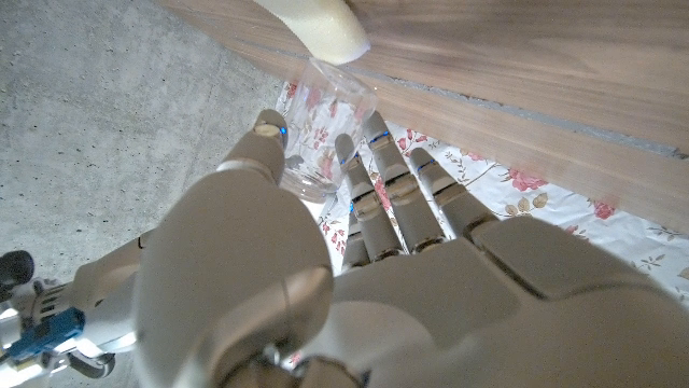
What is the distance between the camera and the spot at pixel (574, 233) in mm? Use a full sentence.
The camera depth at the spot at pixel (574, 233) is 385 millimetres.
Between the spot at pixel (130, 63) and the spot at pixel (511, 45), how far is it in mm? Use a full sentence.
A string stretched from the spot at pixel (511, 45) to the spot at pixel (130, 63) would measure 797 millimetres.
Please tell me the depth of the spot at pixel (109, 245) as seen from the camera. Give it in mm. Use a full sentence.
The distance from the camera to the spot at pixel (109, 245) comes out to 729 millimetres.
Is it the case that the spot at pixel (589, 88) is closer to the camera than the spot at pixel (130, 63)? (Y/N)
Y.
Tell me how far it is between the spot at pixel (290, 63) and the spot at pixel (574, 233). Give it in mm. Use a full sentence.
The estimated distance from the spot at pixel (574, 233) to the spot at pixel (290, 63) is 571 millimetres.
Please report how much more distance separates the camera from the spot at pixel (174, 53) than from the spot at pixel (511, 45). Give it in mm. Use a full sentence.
Along the viewing axis, the spot at pixel (174, 53) lies beyond the spot at pixel (511, 45) by 504 millimetres.
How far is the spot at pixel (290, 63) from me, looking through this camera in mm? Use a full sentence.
In camera coordinates, the spot at pixel (290, 63) has a depth of 479 millimetres.
